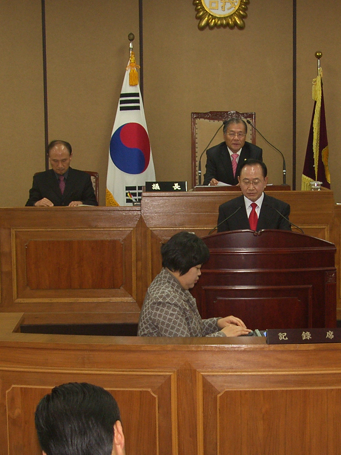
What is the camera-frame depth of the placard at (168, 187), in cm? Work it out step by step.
Edges: (144, 186), (187, 186)
Real span parallel to the image plane ≈ 30.7 cm
Span in the image = 187 - 144 = 43 px
Focal length ≈ 1140 px
Distance from the camera = focal length * real span / span in the image = 1140 * 30.7 / 43 = 813.9 cm
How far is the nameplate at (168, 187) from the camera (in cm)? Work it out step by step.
Edges: (144, 186), (187, 186)
Real span parallel to the image plane ≈ 30.8 cm
Span in the image = 187 - 144 = 43 px
Distance from the camera = focal length * real span / span in the image = 1140 * 30.8 / 43 = 816.6 cm
